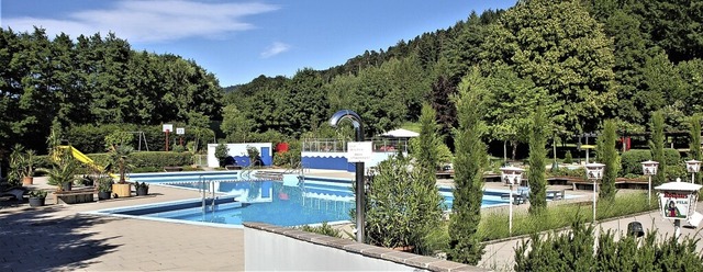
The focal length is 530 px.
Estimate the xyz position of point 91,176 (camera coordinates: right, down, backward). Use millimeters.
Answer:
(-10188, 1572, -20969)

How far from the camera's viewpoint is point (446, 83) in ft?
125

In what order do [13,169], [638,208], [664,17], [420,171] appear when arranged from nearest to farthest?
[420,171] < [638,208] < [13,169] < [664,17]

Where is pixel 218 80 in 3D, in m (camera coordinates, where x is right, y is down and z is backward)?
(-14.80, -6.15, -59.28)

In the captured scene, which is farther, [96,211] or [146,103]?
[146,103]

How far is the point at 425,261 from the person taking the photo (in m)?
3.99

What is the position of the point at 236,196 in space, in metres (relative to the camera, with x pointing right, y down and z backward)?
(-3.83, 2.04, -17.86)

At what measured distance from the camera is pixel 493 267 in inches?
255

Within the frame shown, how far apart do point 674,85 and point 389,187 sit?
3518 cm

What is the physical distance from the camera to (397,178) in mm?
6391

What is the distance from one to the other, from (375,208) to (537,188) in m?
5.31

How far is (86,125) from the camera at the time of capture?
34.8m

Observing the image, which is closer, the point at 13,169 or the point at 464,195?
the point at 464,195

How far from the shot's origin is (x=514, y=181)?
9.27m

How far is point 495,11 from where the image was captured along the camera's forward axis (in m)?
67.3

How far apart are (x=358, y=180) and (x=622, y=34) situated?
119 feet

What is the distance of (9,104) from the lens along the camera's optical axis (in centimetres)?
2852

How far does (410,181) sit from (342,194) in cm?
1503

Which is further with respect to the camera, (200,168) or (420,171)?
(200,168)

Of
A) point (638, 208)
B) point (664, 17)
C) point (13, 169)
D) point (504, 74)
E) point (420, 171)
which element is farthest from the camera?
point (664, 17)

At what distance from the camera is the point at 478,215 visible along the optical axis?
7.01m

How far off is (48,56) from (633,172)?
34845mm

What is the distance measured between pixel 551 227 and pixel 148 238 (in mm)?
7108
